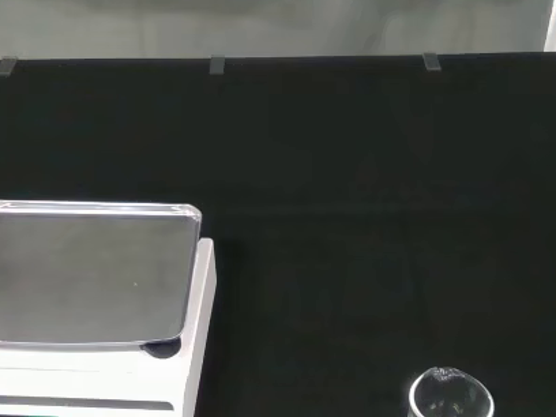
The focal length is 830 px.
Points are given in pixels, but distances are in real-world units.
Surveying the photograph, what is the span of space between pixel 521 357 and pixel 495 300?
2.59 inches

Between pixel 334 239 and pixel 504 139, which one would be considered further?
pixel 504 139

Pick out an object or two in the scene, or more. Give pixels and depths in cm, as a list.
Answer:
- scale (64,354): 57.3 cm

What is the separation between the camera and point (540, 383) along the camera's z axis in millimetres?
640

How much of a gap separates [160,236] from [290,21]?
560 millimetres

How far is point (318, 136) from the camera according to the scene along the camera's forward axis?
909 mm

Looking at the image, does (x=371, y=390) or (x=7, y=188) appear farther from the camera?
(x=7, y=188)

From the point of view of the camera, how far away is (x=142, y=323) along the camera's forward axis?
580 millimetres

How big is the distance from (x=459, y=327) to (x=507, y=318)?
4.3 centimetres

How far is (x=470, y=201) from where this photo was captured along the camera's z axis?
32.44 inches

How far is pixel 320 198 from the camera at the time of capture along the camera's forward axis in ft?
2.704

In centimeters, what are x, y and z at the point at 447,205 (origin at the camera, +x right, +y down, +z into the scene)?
(16.6, -0.3, 81.8)

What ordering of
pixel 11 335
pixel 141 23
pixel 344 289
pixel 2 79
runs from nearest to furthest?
pixel 11 335 → pixel 344 289 → pixel 2 79 → pixel 141 23

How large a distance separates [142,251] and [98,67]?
449 mm

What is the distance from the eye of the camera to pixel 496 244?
0.772m

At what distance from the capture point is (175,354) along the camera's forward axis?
574 mm

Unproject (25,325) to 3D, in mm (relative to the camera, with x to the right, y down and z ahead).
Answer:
(-177, 82, 580)

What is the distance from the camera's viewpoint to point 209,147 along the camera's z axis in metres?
0.890
